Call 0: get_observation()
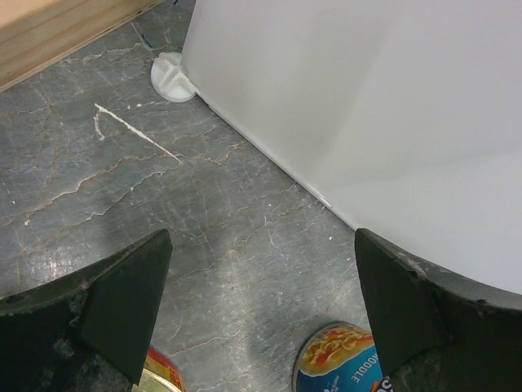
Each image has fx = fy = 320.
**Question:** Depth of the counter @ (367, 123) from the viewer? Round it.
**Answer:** In camera coordinates, the counter @ (367, 123) has a depth of 16 centimetres.

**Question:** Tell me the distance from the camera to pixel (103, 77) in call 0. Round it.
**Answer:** As far as I can tell, pixel (103, 77) in call 0 is 22 centimetres from the camera.

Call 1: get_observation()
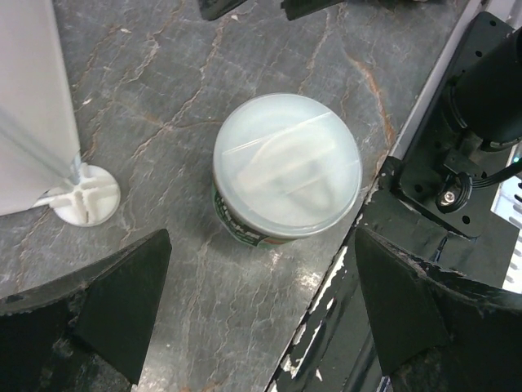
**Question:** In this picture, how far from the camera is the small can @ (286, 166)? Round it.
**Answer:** Along the camera's viewing axis, the small can @ (286, 166) is 14 centimetres out.

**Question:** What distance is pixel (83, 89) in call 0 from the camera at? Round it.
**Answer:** Measured from the camera, pixel (83, 89) in call 0 is 21 centimetres away.

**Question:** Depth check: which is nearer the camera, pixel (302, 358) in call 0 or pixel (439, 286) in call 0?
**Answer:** Of pixel (302, 358) in call 0 and pixel (439, 286) in call 0, the lower depth value goes to pixel (439, 286) in call 0.

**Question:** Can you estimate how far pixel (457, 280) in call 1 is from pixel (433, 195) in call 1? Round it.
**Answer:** The Euclidean distance from pixel (433, 195) in call 1 to pixel (457, 280) in call 1 measures 15 centimetres.

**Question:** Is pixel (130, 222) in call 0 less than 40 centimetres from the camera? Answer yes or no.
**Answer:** yes

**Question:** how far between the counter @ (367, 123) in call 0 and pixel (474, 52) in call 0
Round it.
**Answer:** As the crow flies, the counter @ (367, 123) in call 0 to pixel (474, 52) in call 0 is 6 centimetres.

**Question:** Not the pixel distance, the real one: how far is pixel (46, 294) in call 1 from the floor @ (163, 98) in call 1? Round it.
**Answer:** The distance from pixel (46, 294) in call 1 to the floor @ (163, 98) in call 1 is 16 centimetres.

